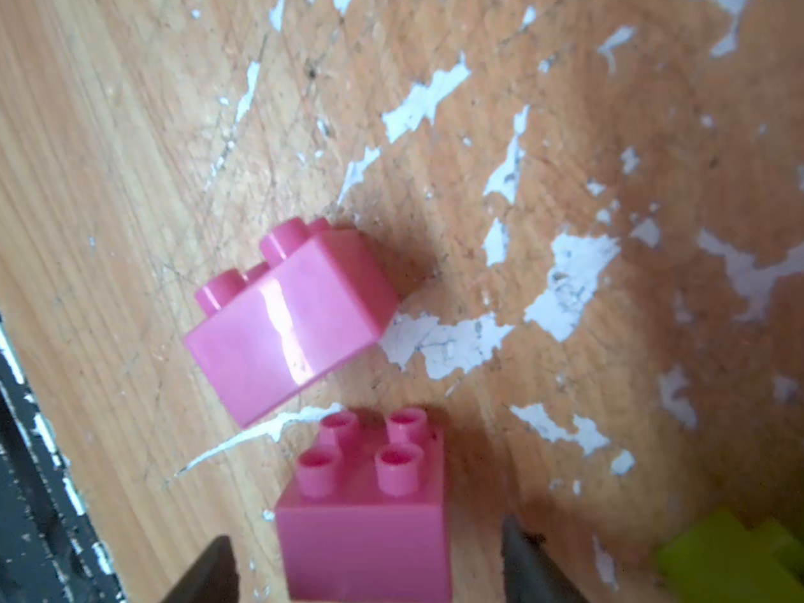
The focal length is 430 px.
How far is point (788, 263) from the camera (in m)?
0.086
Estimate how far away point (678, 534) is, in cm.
10.0
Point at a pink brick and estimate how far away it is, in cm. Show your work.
Pixel: (359, 510)
Edge pixels: (275, 513), (444, 505)
Apparent size = √((444 - 275)² + (513 - 505)²) = 169 px
Physical size ≈ 3.2 cm
Distance from the camera = focal length · physical size / apparent size = 430 · 3.2 / 169 = 8.1 cm
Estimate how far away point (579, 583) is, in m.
0.107
